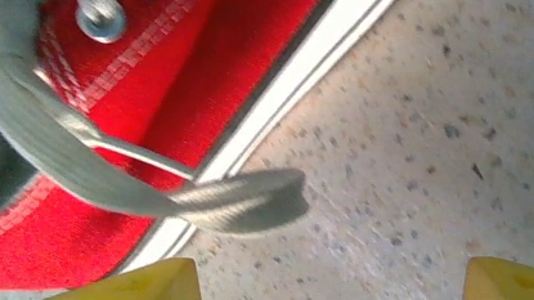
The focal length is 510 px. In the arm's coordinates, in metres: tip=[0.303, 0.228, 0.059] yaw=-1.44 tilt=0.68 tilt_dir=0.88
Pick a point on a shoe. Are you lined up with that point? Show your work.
Shoe: at (162, 14)
Where the gripper would land, going straight down: (419, 226)
Offset right in the picture: about -0.045 m
Offset up in the picture: about 0.054 m
Picture right, in the arm's axes = (cos(yaw), sin(yaw)) = (cos(-1.44), sin(-1.44)) = (0.130, -0.991)
Picture up, in the arm's axes = (-sin(yaw), cos(yaw)) = (0.991, 0.130)
Move = offset right * picture right + offset up * picture up = -0.045 * (0.130, -0.991) + 0.054 * (0.991, 0.130) = (0.048, 0.052) m
Goal = tip + move = (0.303, 0.228) + (0.048, 0.052) = (0.351, 0.280) m
Length of the move = sqrt(0.048^2 + 0.052^2) = 0.071 m
Lined up (within 0.02 m)? 0.071 >= 0.02, so no
